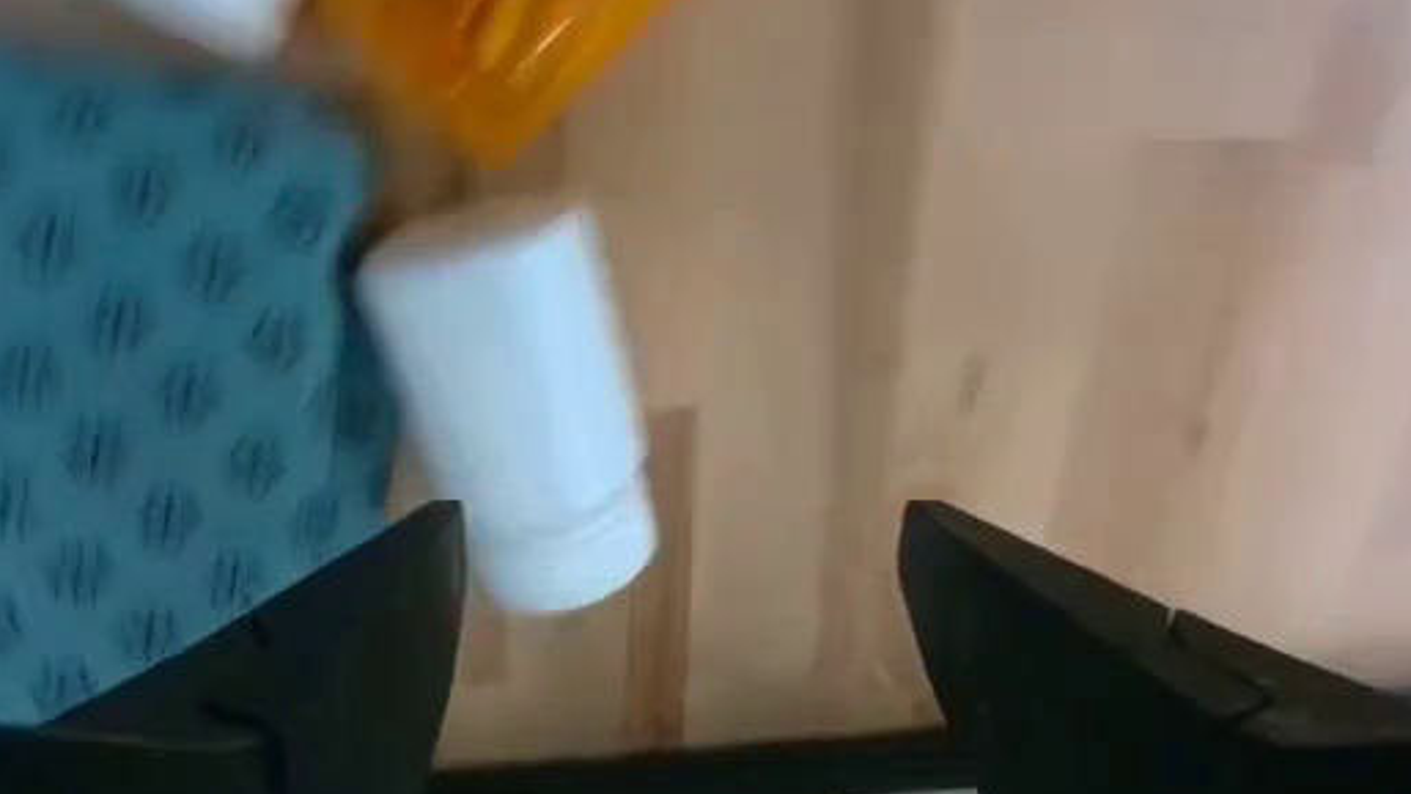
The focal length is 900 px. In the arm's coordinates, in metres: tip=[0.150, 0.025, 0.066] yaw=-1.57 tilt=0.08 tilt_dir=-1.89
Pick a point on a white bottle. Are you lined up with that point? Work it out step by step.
White bottle: at (481, 281)
Going straight down, the gripper lands at: (647, 353)
Gap right in the image ≈ -0.029 m
Gap up in the image ≈ 0.024 m
Image right, in the arm's axes = (cos(yaw), sin(yaw)) = (cos(-1.57), sin(-1.57)) = (0.001, -1.000)
Image up, in the arm's axes = (-sin(yaw), cos(yaw)) = (1.000, 0.001)
Move = gap right × image right + gap up × image up = -0.029 × (0.001, -1.000) + 0.024 × (1.000, 0.001) = (0.024, 0.029) m
New position = tip + move = (0.150, 0.025) + (0.024, 0.029) = (0.174, 0.054) m
Distance to move = √(0.024² + 0.029²) = 0.038 m
Lined up (within 0.02 m)? 0.038 ≥ 0.02, so no
